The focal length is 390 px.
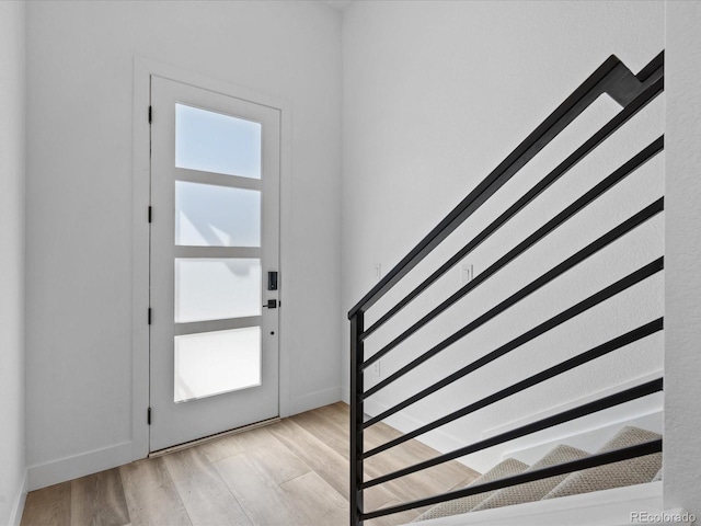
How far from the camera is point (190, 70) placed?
2.44m

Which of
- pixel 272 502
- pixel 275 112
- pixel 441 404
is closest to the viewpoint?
pixel 272 502

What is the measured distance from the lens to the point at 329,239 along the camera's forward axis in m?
3.11

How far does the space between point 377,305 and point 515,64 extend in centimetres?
168

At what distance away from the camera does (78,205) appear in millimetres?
2107

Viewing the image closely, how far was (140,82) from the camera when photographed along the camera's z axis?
2.27 metres

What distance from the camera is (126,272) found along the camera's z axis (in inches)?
88.6

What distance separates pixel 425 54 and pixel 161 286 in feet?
7.17

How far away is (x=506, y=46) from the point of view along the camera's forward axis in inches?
79.2

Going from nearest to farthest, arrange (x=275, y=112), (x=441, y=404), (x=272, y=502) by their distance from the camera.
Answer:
(x=272, y=502)
(x=441, y=404)
(x=275, y=112)

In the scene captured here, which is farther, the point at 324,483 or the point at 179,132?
the point at 179,132

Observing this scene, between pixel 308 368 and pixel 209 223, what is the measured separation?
1328 mm

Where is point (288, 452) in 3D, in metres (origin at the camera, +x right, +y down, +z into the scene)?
(-0.38, 1.15, 2.37)

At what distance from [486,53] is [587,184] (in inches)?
36.9

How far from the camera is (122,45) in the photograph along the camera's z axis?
87.4 inches

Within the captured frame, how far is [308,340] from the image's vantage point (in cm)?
302

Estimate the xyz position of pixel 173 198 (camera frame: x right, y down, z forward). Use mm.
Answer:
(-1089, -394, 2393)

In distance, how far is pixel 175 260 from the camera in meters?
2.41

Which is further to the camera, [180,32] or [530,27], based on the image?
[180,32]

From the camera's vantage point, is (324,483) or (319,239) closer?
(324,483)

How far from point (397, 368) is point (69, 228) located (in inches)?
83.5

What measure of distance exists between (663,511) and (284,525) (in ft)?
5.38

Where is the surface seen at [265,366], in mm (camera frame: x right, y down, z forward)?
(-607, 740, 2777)
